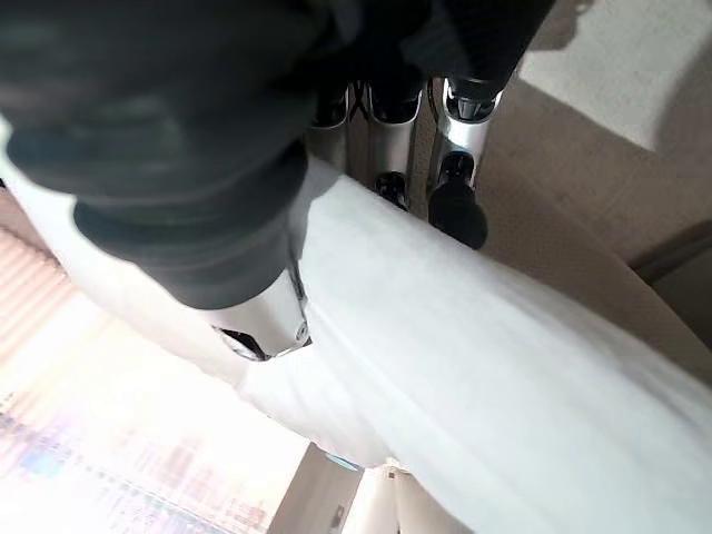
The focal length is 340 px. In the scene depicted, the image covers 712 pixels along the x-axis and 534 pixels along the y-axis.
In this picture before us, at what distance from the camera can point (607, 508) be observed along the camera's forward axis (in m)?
0.093

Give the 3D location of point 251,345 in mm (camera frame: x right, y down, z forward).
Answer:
(-26, 18, 86)

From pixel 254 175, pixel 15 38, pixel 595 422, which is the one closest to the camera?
pixel 15 38

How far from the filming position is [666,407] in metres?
0.086

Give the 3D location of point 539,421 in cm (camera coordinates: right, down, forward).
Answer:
(5.1, 4.1, 9.3)

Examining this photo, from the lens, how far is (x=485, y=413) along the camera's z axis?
9.4cm

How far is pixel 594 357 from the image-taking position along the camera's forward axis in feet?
0.305

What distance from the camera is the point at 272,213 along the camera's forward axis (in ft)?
0.229

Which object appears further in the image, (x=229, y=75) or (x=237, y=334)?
(x=237, y=334)

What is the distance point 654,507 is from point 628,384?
31 millimetres

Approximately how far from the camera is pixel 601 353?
0.094m

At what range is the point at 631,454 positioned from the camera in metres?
0.086

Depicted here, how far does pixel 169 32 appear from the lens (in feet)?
0.135

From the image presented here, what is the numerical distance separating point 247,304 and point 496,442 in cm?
7.8

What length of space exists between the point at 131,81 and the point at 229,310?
1.91 inches

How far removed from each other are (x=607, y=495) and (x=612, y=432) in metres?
0.019

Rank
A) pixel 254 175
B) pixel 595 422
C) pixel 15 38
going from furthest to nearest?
pixel 595 422, pixel 254 175, pixel 15 38

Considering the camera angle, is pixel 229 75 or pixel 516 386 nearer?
pixel 229 75

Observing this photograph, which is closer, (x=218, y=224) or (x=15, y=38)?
(x=15, y=38)

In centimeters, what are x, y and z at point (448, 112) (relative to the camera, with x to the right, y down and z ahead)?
(3.1, -5.2, 10.9)

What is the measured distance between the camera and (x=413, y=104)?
108 millimetres

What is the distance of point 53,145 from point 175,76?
0.021 m

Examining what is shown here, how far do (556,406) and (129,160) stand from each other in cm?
11.1
